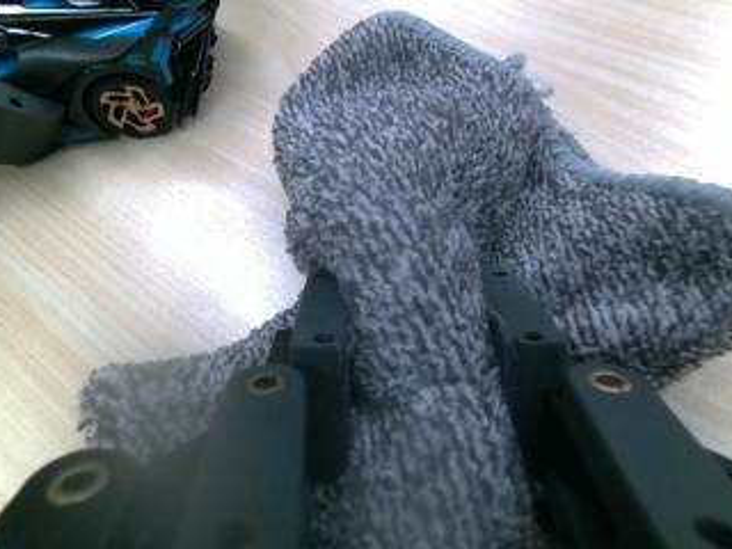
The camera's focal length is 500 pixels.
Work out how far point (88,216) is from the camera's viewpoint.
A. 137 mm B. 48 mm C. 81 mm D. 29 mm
A
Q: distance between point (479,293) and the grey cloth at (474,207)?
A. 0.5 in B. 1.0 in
B
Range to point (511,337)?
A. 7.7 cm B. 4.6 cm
A
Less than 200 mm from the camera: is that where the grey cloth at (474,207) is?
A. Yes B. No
A
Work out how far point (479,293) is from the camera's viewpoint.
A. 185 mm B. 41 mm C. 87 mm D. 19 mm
C
